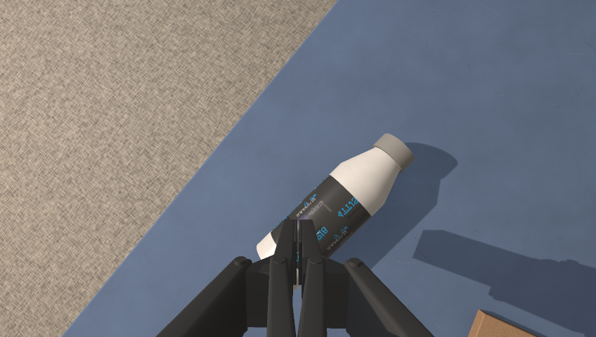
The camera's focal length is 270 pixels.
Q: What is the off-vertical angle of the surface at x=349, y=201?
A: Around 87 deg.
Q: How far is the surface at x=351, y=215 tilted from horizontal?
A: Around 24 deg.
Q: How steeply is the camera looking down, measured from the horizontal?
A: Around 83 deg.
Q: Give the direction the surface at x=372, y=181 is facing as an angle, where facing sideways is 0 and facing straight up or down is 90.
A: Around 69 deg.
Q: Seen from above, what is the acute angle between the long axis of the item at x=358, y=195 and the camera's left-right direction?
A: Around 44 deg.
